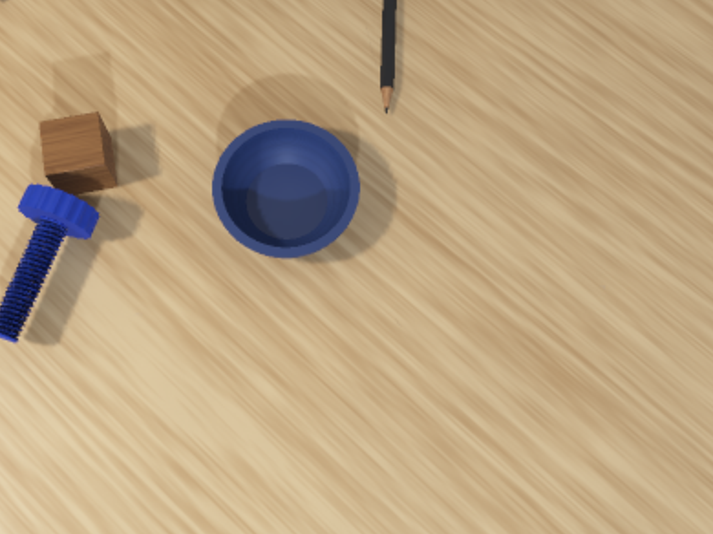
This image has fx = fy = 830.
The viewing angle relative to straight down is 17°.
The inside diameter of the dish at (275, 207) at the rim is 6.6 cm.
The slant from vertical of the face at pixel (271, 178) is 89°.
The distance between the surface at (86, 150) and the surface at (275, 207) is 10.1 cm.
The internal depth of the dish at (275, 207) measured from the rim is 2.1 cm.
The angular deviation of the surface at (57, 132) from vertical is 90°.
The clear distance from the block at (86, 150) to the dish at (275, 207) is 5.4 cm.
